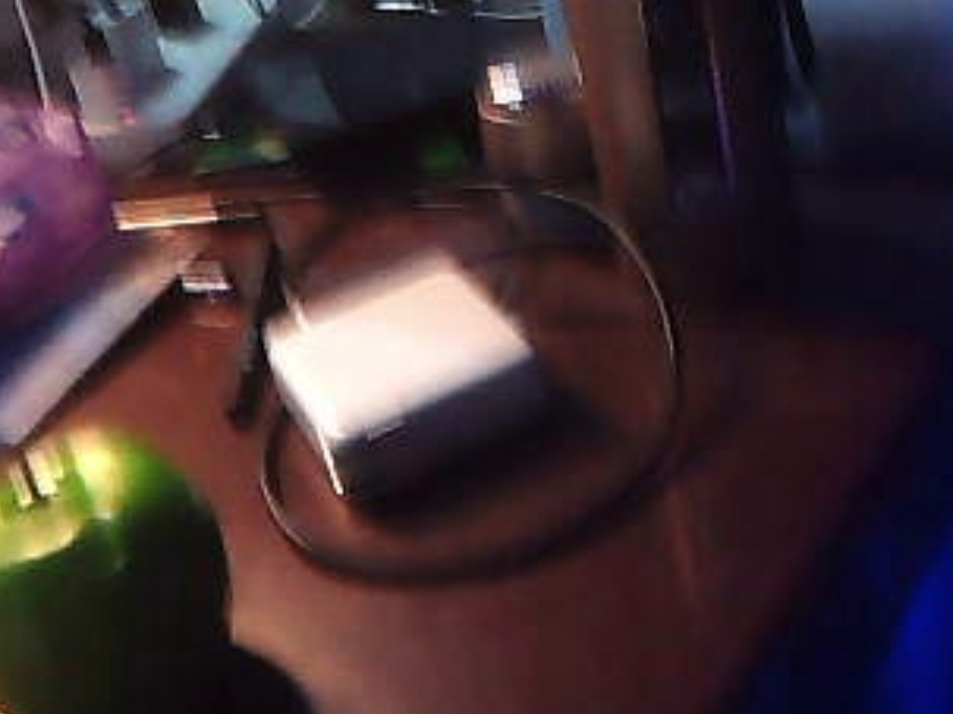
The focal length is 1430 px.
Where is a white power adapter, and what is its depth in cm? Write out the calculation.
Position in the image: (407, 372)
Opposite edges: (298, 424), (508, 315)
Apparent span = √((508 - 298)² + (424 - 315)²) = 237 px
Physical span ≈ 8.3 cm
Distance = focal length · physical span / apparent span = 1430 · 8.3 / 237 = 50.1 cm
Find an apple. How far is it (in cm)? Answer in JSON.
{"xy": [77, 608], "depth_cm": 36.8}
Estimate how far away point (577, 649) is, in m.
0.40
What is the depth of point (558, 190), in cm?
59.5
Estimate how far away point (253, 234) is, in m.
0.69
